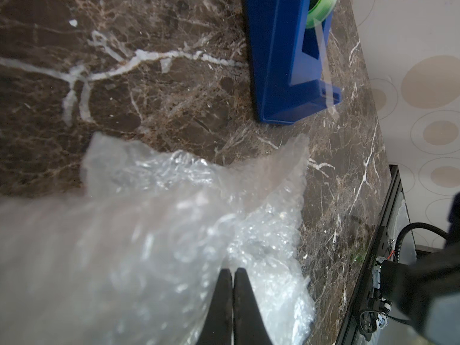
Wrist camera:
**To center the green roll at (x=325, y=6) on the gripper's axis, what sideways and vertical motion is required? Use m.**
0.08 m right, then 0.12 m up

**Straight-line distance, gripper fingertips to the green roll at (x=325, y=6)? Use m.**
About 0.21 m

